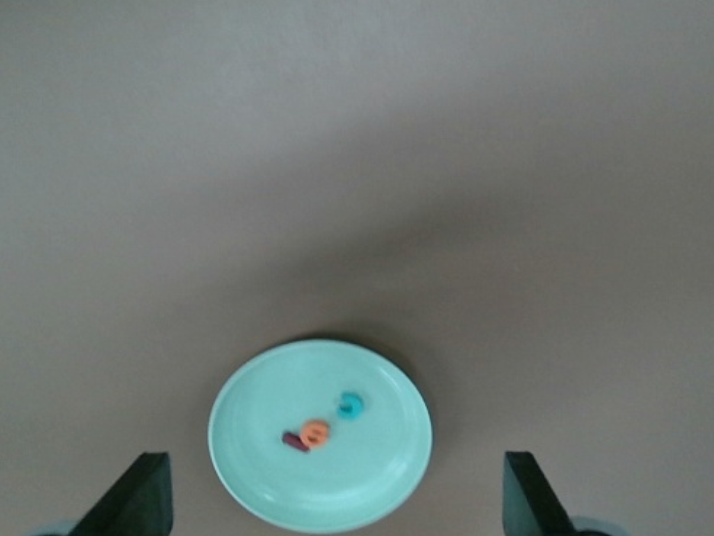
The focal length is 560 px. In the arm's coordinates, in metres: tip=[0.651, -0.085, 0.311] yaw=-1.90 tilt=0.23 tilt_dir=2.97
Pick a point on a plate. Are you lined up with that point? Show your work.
Plate: at (333, 488)
Where the gripper would land: (347, 209)
Error right in the picture ≈ -0.022 m
Error up in the picture ≈ -0.269 m
Picture right, in the arm's axes = (cos(yaw), sin(yaw)) = (cos(-1.90), sin(-1.90)) = (-0.323, -0.946)
Picture up, in the arm's axes = (-sin(yaw), cos(yaw)) = (0.946, -0.323)
Move = error right × picture right + error up × picture up = -0.022 × (-0.323, -0.946) + (-0.269) × (0.946, -0.323) = (-0.247, 0.108) m
Goal = tip + move = (0.651, -0.085) + (-0.247, 0.108) = (0.404, 0.023) m
Distance to move = √((-0.247)² + 0.108²) = 0.270 m
Lined up (within 0.02 m)? 0.270 ≥ 0.02, so no
